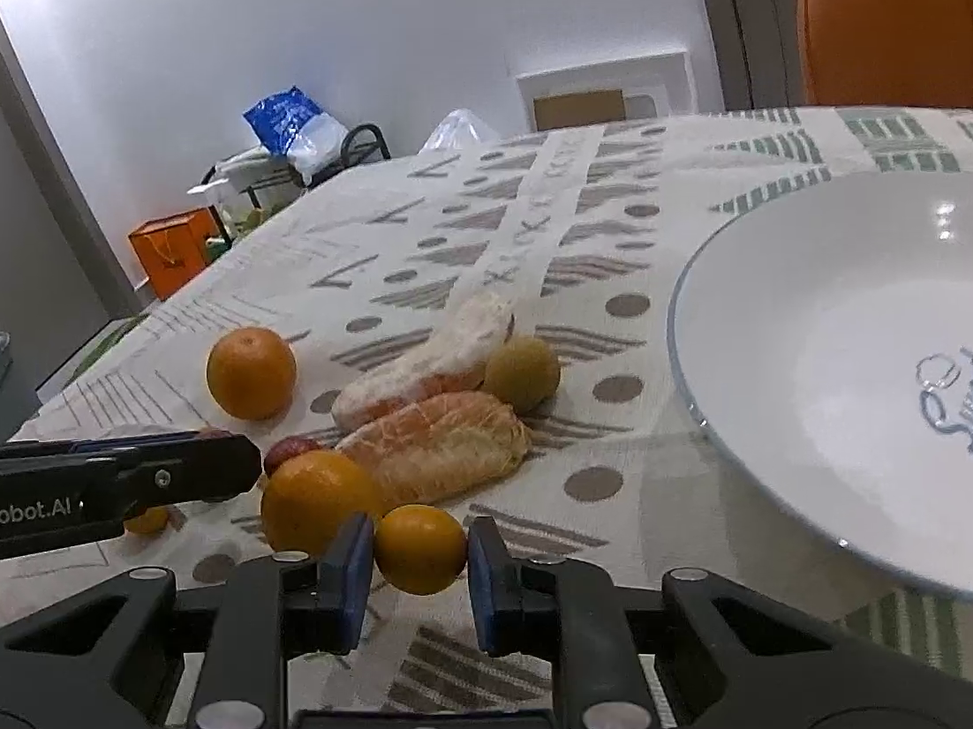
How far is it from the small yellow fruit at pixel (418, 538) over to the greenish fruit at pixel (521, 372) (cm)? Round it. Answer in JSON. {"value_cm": 12}
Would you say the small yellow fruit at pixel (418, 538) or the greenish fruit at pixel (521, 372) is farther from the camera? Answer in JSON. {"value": "greenish fruit"}
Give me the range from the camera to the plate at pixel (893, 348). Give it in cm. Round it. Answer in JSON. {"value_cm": 19}
